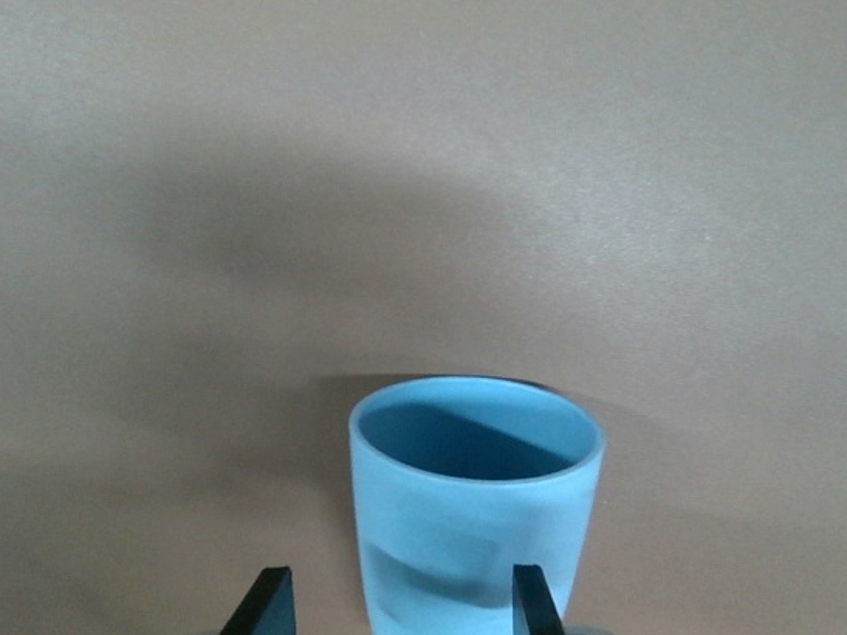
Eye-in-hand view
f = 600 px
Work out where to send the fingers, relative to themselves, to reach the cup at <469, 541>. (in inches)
0.7 to the right, 0.9 up, 0.7 back
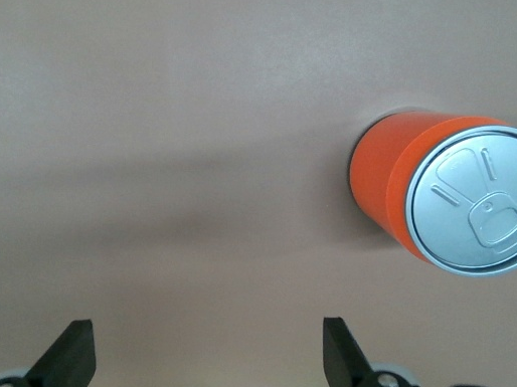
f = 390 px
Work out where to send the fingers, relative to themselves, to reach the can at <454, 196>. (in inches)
9.5 to the right, 0.7 up, 9.4 forward
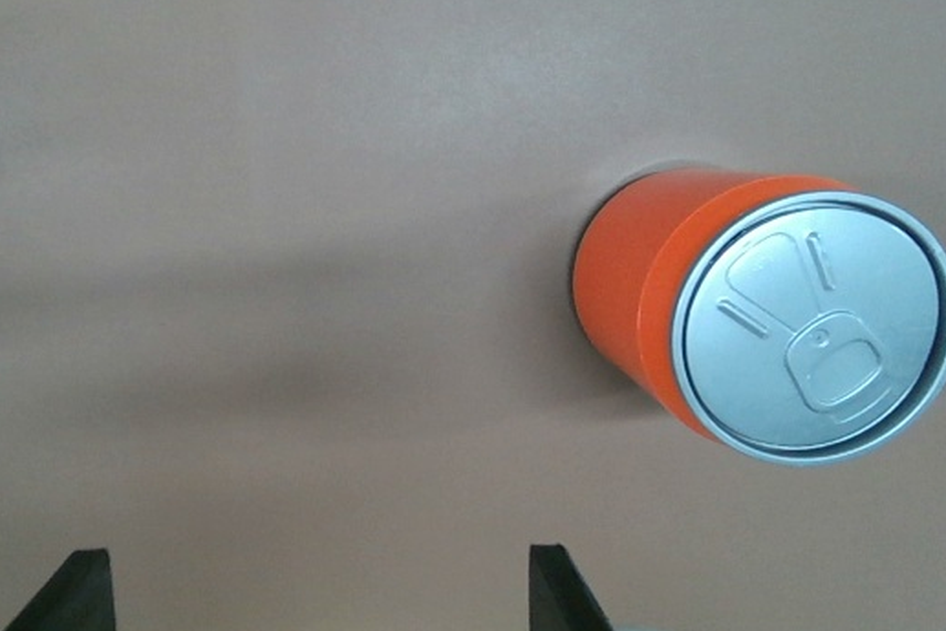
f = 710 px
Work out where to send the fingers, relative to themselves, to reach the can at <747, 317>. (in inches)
9.1 to the right, 0.8 up, 9.6 forward
